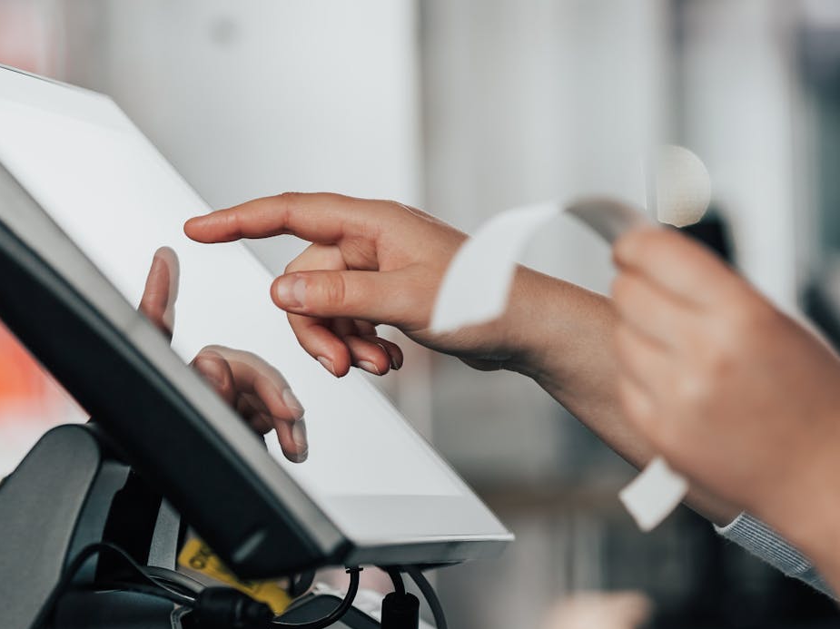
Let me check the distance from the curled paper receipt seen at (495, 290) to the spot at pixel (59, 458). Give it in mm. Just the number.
218
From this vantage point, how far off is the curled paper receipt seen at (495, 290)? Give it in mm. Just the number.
690
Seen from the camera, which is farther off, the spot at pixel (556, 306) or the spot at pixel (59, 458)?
spot at pixel (556, 306)
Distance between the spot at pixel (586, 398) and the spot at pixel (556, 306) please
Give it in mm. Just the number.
61
